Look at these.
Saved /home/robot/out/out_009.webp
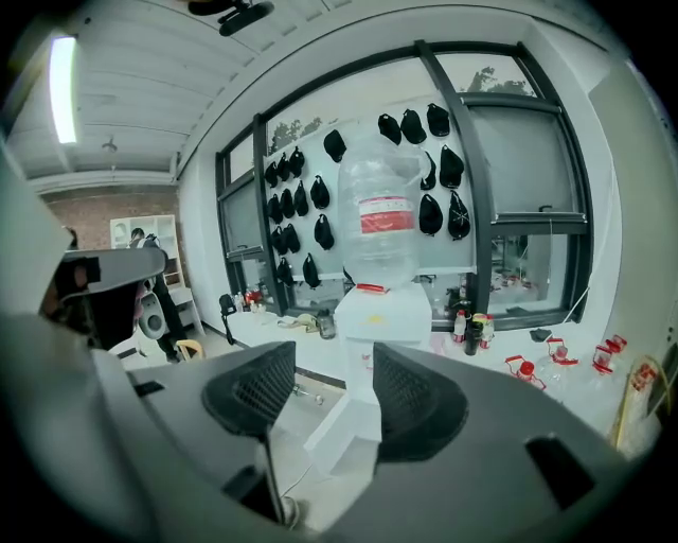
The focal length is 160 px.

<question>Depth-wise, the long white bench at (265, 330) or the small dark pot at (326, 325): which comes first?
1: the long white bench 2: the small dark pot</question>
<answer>2</answer>
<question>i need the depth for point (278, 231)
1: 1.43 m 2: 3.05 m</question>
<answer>1</answer>
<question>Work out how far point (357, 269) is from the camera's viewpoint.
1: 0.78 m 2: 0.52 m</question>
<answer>2</answer>
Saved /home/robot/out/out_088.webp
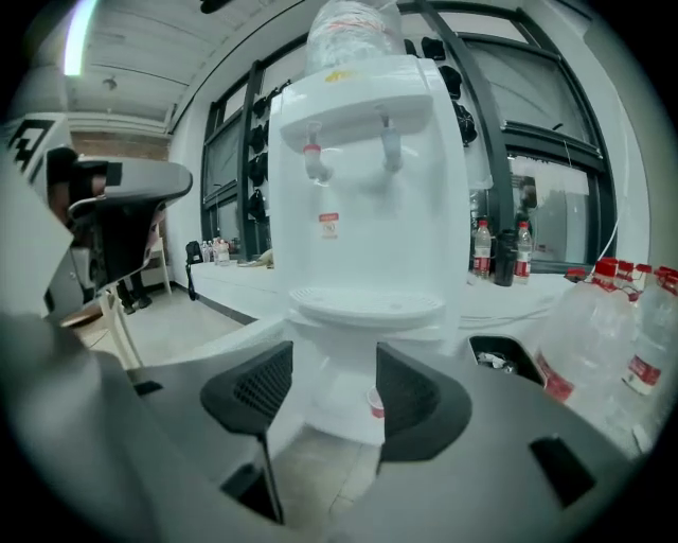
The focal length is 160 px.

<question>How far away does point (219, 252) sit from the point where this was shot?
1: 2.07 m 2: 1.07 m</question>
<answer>2</answer>
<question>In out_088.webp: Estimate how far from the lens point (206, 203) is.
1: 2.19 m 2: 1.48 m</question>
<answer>2</answer>
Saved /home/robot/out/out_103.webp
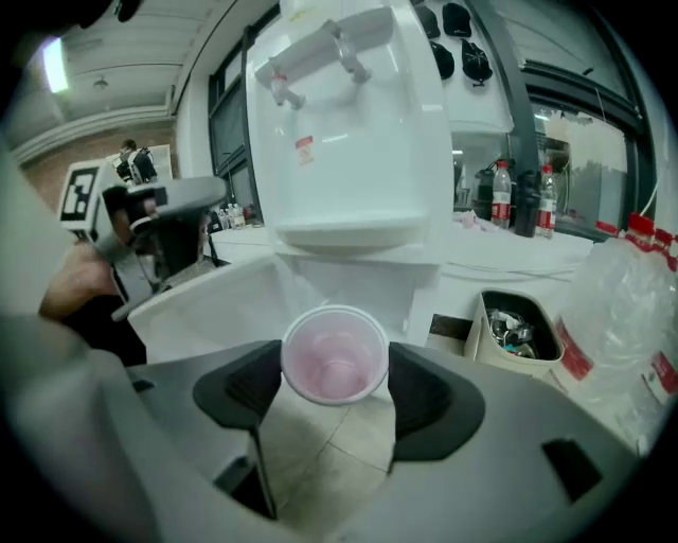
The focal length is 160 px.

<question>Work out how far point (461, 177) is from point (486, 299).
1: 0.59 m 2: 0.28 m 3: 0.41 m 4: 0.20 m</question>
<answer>1</answer>
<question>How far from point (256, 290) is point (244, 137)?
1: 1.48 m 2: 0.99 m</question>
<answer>1</answer>
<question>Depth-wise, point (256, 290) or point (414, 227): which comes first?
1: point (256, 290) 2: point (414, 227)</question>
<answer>2</answer>
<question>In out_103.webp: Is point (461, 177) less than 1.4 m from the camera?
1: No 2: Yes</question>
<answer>2</answer>
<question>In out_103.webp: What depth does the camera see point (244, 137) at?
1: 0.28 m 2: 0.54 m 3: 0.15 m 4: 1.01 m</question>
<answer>4</answer>
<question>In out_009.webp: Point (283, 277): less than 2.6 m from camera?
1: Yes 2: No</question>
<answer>1</answer>
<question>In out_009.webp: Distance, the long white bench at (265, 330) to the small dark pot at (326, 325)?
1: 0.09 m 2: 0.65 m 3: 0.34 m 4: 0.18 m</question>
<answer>2</answer>
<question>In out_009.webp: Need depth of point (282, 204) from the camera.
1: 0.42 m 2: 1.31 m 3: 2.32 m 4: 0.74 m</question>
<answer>2</answer>
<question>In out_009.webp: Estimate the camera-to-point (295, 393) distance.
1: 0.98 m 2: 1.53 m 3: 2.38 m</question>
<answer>1</answer>
